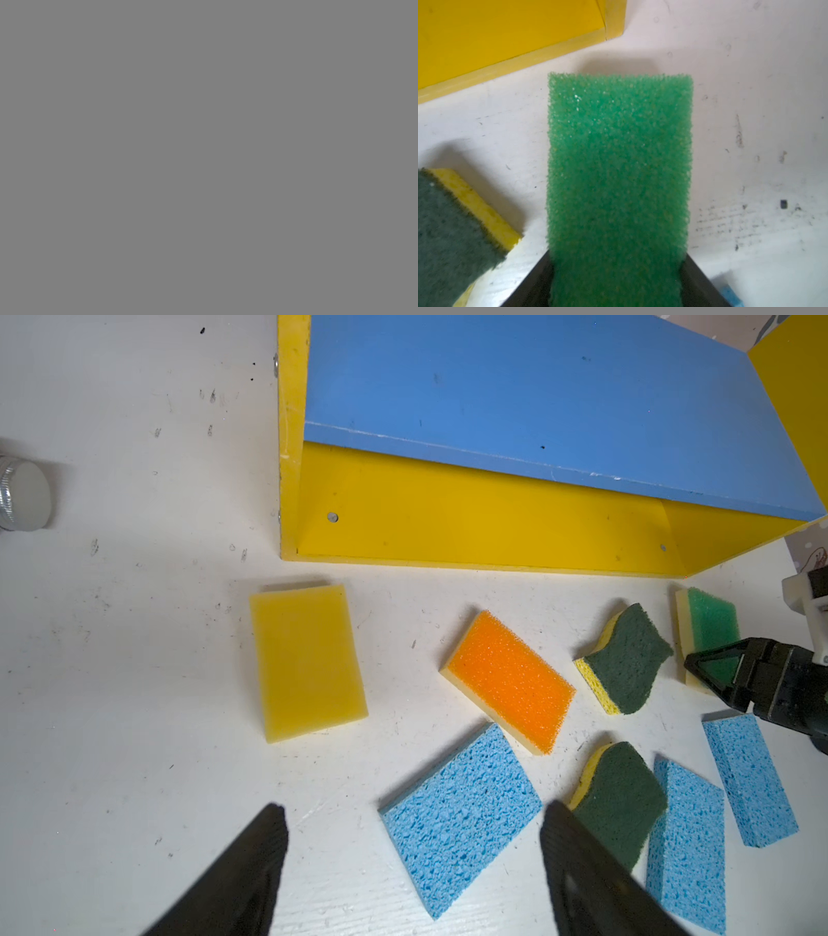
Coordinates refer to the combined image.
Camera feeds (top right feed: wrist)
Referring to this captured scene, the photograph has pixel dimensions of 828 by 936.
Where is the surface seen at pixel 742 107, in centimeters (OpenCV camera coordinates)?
(8.0, -2.9, 11.8)

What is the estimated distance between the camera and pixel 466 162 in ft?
0.343

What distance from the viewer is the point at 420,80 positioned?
93mm

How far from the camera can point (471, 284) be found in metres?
0.086

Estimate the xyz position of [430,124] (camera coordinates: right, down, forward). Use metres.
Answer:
(-0.121, -0.017, 0.103)

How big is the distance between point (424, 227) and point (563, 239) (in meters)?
0.074

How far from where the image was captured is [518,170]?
10.7 cm

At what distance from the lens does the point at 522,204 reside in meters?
0.108

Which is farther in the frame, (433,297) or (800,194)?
(800,194)

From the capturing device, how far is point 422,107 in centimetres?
10.2

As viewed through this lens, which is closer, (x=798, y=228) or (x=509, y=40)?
(x=509, y=40)

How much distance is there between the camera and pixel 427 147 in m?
0.103

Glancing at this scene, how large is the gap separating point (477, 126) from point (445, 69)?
0.106 ft

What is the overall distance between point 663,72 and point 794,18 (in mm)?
97

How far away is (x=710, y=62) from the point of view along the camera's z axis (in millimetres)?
117

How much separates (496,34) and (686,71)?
0.117 metres

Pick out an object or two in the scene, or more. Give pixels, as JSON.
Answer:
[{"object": "green-topped sponge", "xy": [620, 173]}]
